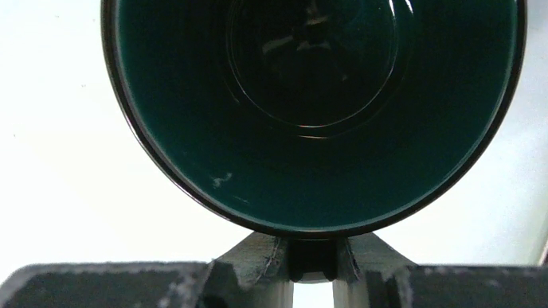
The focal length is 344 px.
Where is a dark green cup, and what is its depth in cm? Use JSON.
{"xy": [312, 90], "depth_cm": 15.1}
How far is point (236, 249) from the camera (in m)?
0.089
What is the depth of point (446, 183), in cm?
9.3
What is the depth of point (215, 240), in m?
0.215
